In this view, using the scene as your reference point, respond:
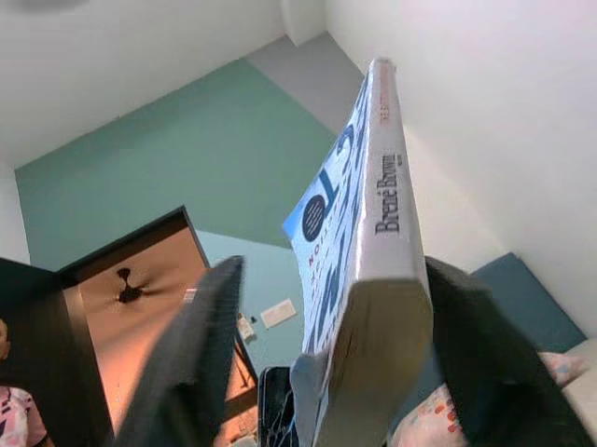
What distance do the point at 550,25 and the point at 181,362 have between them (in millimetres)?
1104

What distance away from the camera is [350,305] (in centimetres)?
7.4

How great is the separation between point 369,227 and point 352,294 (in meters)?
0.019

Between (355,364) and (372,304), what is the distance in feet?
0.067

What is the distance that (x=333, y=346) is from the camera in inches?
3.31

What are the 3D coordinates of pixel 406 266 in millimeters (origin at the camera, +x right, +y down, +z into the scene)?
(21, 9, 73)

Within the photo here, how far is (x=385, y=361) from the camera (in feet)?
0.275

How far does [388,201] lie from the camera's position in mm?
93

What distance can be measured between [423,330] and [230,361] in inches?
1.68

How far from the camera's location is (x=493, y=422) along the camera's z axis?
0.244 ft

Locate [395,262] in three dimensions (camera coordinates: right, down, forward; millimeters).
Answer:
(19, 8, 74)

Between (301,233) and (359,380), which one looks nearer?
(359,380)

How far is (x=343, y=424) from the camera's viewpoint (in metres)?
0.095

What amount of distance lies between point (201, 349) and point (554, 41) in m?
1.099

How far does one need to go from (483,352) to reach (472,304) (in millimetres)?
10

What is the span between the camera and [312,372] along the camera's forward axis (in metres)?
0.101

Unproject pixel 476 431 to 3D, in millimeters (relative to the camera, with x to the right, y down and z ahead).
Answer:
(37, 44, 77)

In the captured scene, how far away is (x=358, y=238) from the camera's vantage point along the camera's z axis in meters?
0.082

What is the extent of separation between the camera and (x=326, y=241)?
14.5cm
